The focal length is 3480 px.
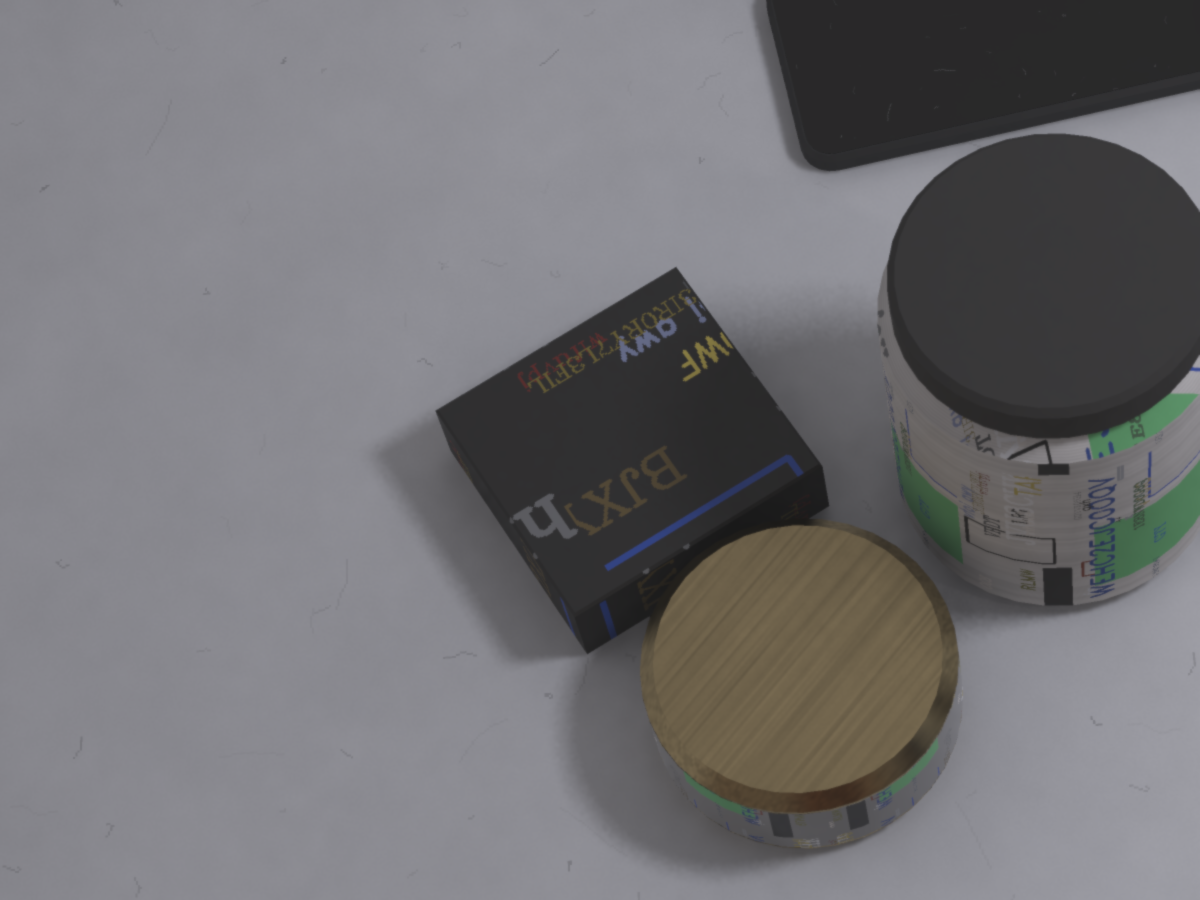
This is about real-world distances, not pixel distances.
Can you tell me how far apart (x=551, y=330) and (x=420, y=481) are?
0.197 feet

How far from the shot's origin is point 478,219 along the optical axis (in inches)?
40.83

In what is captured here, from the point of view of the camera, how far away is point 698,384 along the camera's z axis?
97.2cm

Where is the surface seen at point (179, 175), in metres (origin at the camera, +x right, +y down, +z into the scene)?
(-0.128, -0.083, 1.058)

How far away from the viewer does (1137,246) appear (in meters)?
0.874

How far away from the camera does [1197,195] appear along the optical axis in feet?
3.308

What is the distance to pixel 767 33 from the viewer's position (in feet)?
3.454

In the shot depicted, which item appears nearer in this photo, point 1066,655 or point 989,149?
point 989,149

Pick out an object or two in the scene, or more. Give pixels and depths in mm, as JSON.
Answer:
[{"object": "jar", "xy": [1047, 368], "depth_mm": 862}]

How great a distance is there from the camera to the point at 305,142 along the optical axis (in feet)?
3.469

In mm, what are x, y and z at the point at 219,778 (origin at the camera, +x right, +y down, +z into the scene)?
(-106, 91, 967)

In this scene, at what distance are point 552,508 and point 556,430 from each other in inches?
0.95

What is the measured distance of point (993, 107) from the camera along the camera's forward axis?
3.350ft

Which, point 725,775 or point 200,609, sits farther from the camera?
point 200,609

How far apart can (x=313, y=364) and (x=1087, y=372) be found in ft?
0.856

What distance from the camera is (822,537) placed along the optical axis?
36.88 inches

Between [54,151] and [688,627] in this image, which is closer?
[688,627]

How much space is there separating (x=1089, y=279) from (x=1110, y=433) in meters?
0.039
